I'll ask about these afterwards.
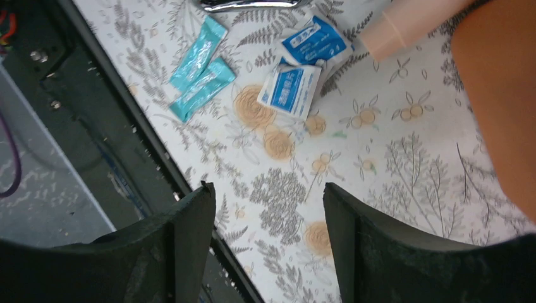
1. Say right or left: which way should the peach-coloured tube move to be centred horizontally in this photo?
Left.
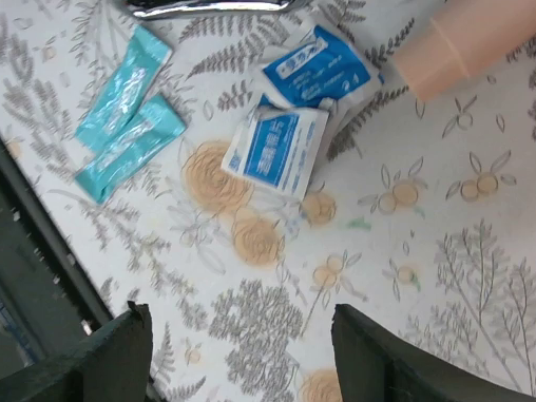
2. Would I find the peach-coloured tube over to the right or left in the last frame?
Right.
